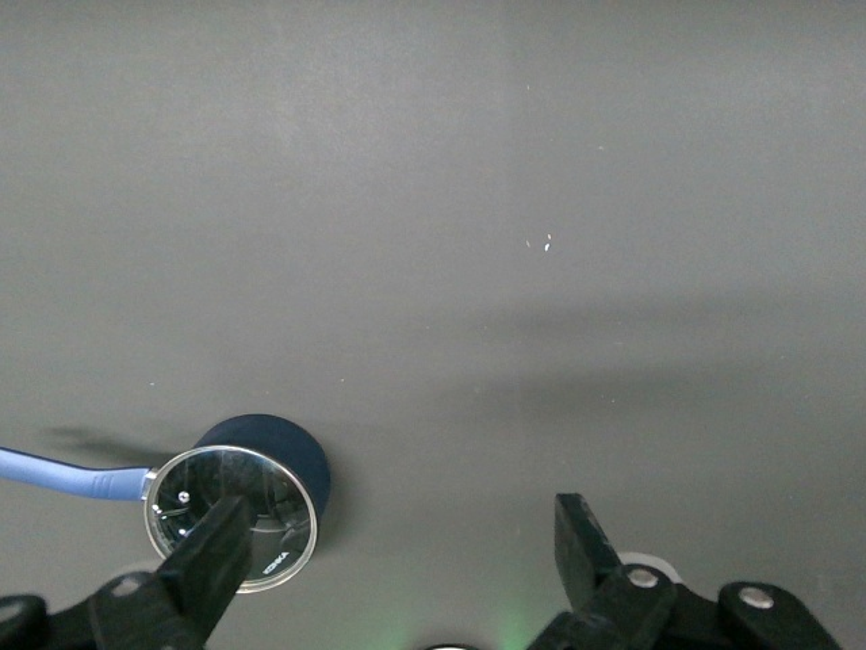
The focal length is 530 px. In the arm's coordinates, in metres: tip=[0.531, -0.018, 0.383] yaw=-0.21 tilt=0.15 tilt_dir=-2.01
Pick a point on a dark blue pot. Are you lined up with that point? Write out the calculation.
Dark blue pot: at (271, 440)
Where the gripper would land: (439, 302)
Error right in the image ≈ -0.176 m
Error up in the image ≈ -0.136 m
Image right, in the arm's axes = (cos(yaw), sin(yaw)) = (cos(-0.21), sin(-0.21)) = (0.978, -0.208)
Image up, in the arm's axes = (-sin(yaw), cos(yaw)) = (0.208, 0.978)
Move = error right × image right + error up × image up = -0.176 × (0.978, -0.208) + (-0.136) × (0.208, 0.978) = (-0.200, -0.096) m
Goal = tip + move = (0.531, -0.018) + (-0.200, -0.096) = (0.331, -0.114) m
Distance to move = √((-0.200)² + (-0.096)²) = 0.222 m
Lined up (within 0.02 m)? 0.222 ≥ 0.02, so no
